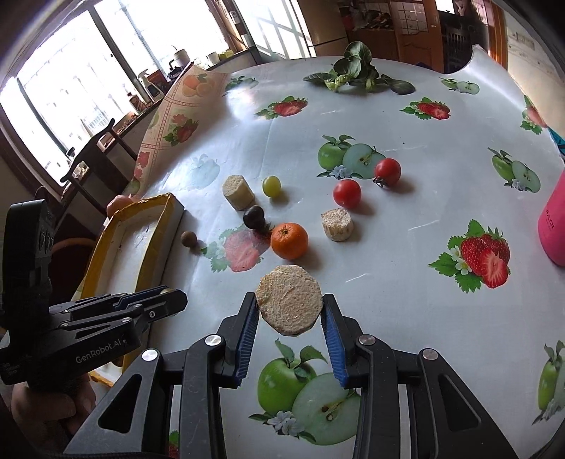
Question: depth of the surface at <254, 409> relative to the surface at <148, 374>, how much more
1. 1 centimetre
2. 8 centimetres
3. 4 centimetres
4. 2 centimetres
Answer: 2.

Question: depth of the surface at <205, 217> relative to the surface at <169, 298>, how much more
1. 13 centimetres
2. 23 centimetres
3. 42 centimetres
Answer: 1.

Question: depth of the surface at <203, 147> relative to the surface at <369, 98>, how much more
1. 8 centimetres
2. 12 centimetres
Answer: 1.

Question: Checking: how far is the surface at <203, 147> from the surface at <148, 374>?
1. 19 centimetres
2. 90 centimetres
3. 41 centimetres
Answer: 3.

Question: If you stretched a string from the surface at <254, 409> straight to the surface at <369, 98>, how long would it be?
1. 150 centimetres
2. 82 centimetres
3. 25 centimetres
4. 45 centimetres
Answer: 4.

